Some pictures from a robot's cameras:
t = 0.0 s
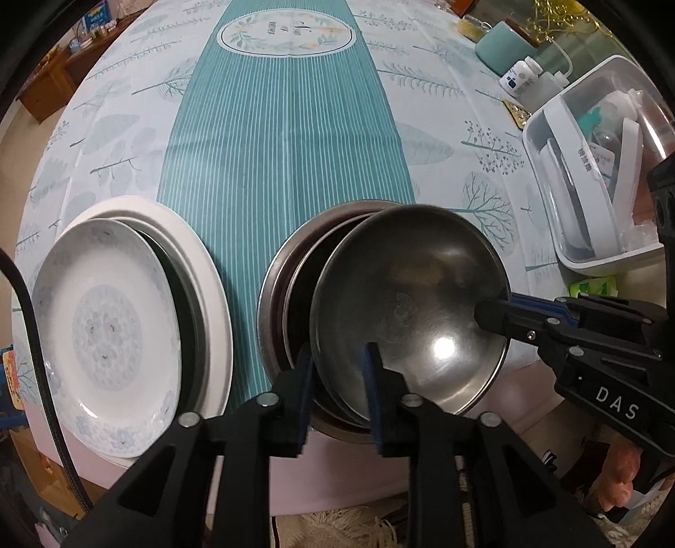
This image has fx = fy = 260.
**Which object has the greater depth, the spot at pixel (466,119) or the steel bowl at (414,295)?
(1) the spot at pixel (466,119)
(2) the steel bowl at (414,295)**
1

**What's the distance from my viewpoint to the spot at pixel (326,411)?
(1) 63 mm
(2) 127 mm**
2

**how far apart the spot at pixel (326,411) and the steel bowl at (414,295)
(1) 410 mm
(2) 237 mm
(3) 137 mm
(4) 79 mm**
4

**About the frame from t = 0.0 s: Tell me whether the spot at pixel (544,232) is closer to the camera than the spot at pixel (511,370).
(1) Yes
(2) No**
2

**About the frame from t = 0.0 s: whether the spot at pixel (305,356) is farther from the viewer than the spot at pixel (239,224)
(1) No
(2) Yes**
1

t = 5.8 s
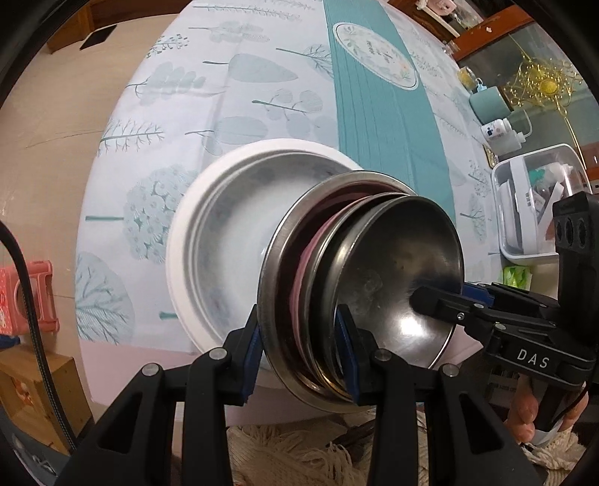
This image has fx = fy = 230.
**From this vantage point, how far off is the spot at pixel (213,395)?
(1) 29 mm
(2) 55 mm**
2

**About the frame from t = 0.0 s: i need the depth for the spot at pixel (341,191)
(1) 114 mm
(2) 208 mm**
2

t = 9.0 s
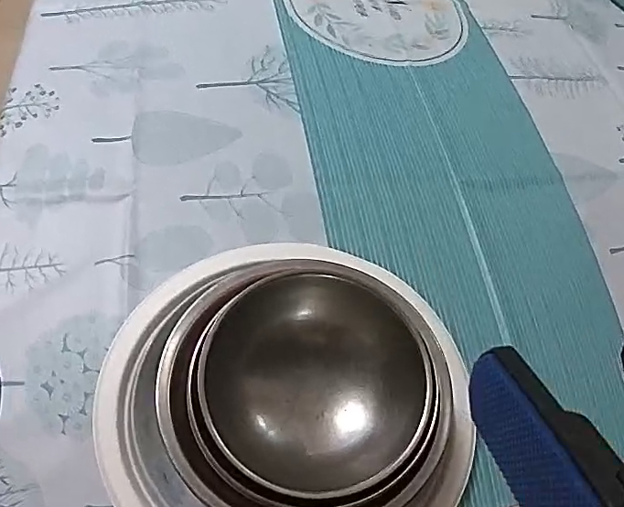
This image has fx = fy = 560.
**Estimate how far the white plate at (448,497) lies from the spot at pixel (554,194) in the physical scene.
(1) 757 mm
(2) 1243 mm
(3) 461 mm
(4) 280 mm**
4

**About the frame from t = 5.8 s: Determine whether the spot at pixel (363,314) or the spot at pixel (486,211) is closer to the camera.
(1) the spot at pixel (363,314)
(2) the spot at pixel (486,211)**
1

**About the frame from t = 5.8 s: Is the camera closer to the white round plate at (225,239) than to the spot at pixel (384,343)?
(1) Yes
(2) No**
2

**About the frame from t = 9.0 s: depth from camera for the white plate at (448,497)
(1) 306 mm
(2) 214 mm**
1

